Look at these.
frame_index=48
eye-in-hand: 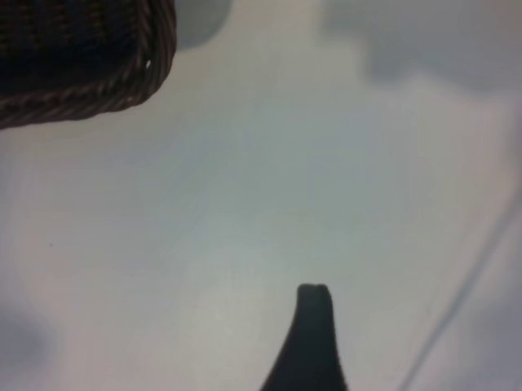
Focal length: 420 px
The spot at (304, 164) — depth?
286 millimeters
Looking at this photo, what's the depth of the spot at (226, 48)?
278 millimeters
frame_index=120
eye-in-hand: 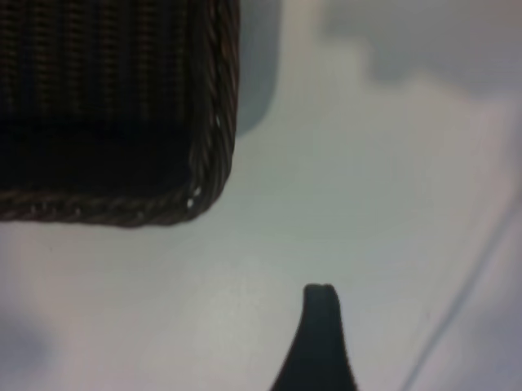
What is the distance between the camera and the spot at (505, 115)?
272 millimeters
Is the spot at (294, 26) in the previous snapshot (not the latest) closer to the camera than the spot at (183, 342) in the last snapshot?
yes
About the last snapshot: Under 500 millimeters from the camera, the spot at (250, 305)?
yes
